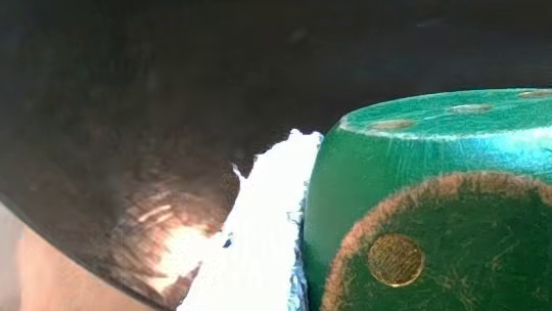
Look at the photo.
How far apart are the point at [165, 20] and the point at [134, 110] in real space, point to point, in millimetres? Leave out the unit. 61
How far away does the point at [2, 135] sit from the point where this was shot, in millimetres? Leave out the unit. 453
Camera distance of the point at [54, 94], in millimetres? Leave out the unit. 452
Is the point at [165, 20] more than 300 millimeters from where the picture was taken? Yes
